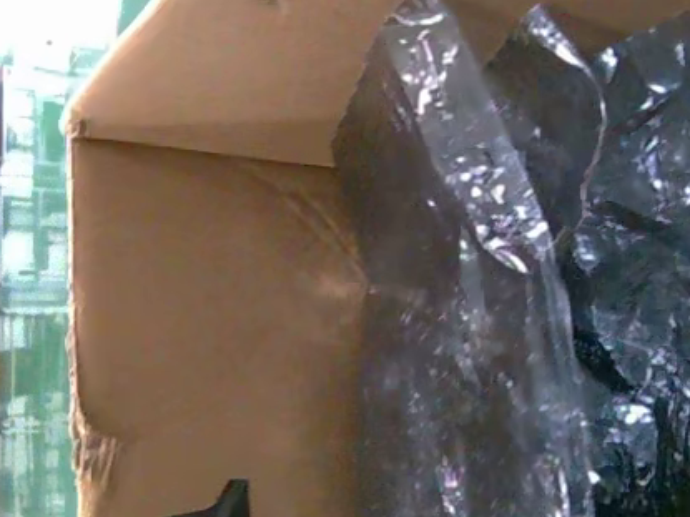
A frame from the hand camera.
Q: what's the real distance the spot at pixel x=243, y=40 to the box at x=203, y=336
Answer in mm.
A: 112 mm
Q: what's the real distance the spot at pixel x=616, y=211 to the spot at pixel x=619, y=371
Answer in mm.
A: 48 mm
Q: what's the real distance the spot at pixel x=426, y=15 to the spot at pixel x=177, y=476
Answer in mm.
A: 167 mm
Q: what's the real distance the spot at pixel x=225, y=331 to the spot at pixel x=158, y=115
Answer in mm.
A: 79 mm
Q: Please identify which of the spot at pixel x=243, y=40 and the spot at pixel x=225, y=331 is nearest the camera.
A: Closer: the spot at pixel x=243, y=40
Q: What distance separates the spot at pixel x=158, y=115 from the camera? Answer in mm.
A: The camera is 209 mm from the spot at pixel x=158, y=115.
Q: From the camera's point of view, is the spot at pixel x=177, y=476 more than 300 mm away?
A: no
Q: Find the distance between the box at x=203, y=336 and the camera. Answer in mm.
A: 235 mm.
